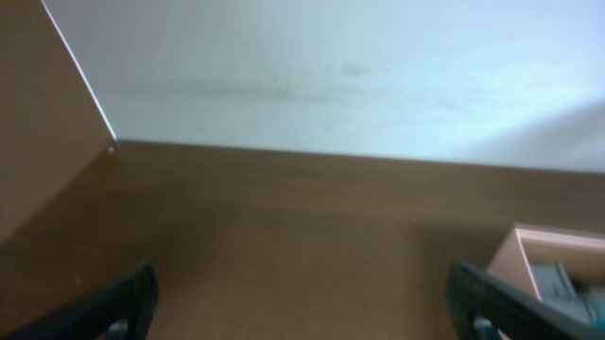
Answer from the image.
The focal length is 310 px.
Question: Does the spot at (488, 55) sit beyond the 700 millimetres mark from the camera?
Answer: Nope.

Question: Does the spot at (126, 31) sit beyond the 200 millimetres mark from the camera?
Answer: Yep.

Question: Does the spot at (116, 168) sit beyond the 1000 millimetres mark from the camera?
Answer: Nope.

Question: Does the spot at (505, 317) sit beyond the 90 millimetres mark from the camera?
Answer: Nope.

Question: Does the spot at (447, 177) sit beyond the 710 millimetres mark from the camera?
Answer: Nope.

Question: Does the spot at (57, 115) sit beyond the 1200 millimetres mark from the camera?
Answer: Nope.

